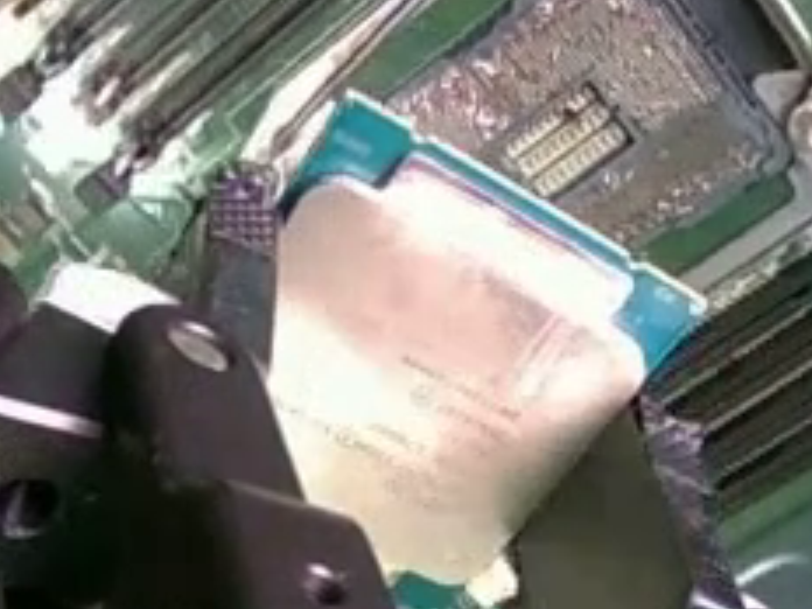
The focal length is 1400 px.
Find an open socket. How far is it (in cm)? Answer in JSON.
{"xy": [607, 75], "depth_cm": 22.9}
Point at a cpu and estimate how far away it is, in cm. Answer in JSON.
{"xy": [439, 390], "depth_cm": 15.1}
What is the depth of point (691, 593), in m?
0.127
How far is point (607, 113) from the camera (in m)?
0.232
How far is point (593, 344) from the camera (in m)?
0.147
